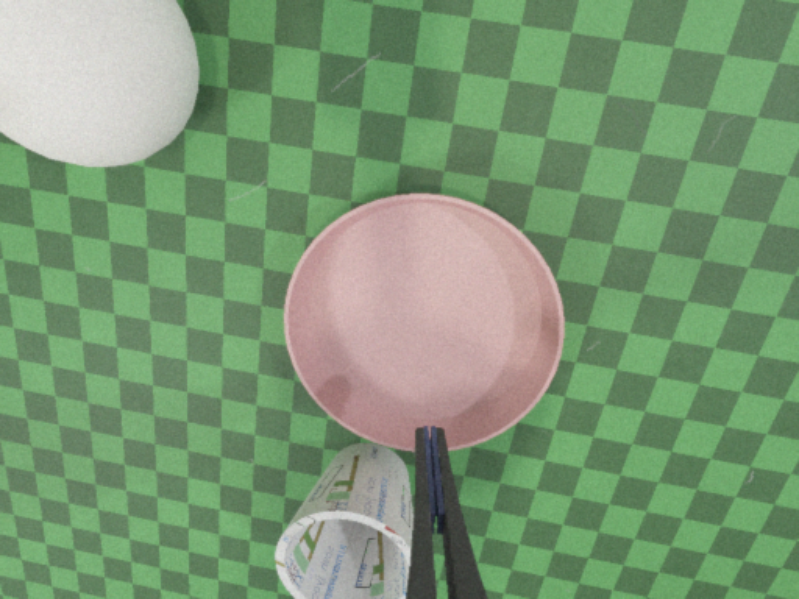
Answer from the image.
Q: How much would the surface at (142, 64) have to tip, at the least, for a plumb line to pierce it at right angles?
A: 63 deg
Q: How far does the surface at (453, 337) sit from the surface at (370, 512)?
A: 63 millimetres
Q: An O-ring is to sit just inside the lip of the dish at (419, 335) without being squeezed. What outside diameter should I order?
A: 88 millimetres
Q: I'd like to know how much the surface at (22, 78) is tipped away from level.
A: 23 deg
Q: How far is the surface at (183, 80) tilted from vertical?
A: 1 deg
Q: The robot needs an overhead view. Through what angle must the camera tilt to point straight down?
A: 21 deg
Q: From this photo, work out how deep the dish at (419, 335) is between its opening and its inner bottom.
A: 14 millimetres
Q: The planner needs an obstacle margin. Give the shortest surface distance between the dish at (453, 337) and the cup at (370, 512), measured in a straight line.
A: 10 millimetres
